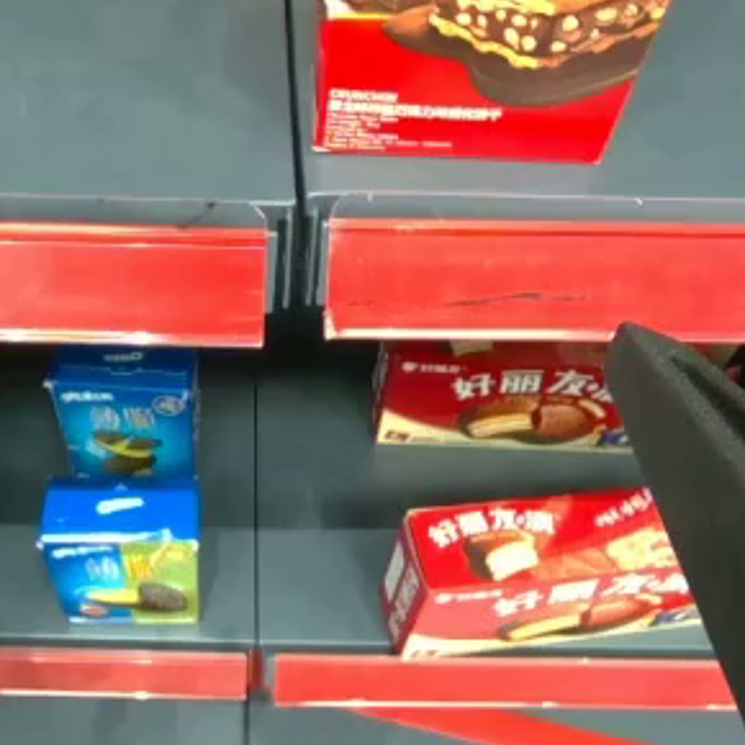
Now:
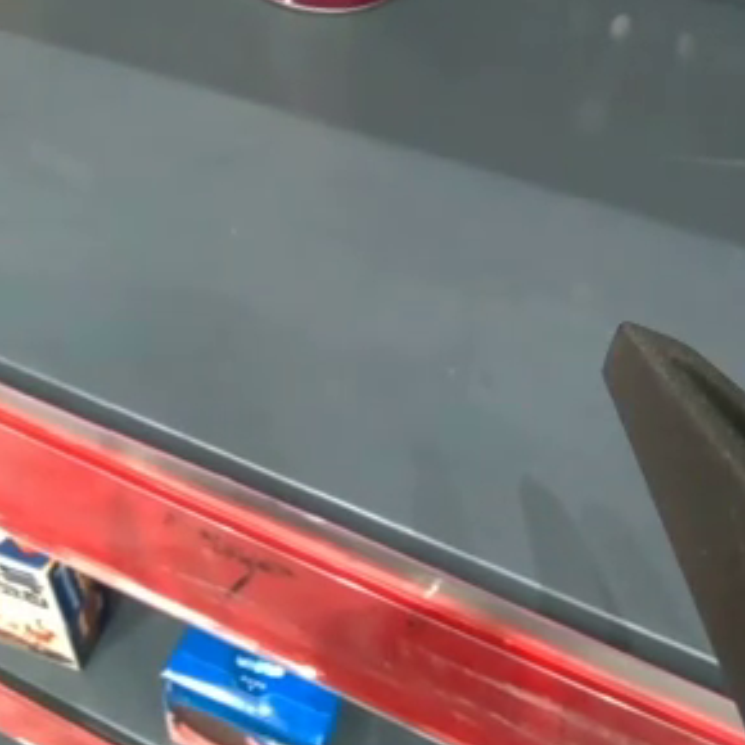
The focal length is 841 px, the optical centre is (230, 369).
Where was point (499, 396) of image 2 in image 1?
out of view
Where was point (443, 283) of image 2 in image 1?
out of view
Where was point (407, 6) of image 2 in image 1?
out of view
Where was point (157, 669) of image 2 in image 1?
out of view
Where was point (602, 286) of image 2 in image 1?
out of view
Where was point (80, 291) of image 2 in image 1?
out of view
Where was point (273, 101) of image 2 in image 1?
out of view
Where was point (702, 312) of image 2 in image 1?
out of view
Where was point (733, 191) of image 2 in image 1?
out of view
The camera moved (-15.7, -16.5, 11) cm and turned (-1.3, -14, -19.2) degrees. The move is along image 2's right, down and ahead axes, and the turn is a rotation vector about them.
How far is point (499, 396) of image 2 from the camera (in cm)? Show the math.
In image 1: out of view, so can't triangulate
Depth by eye: about 22.6 cm
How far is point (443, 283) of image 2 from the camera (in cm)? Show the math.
In image 1: out of view, so can't triangulate
Depth by eye: about 25.0 cm
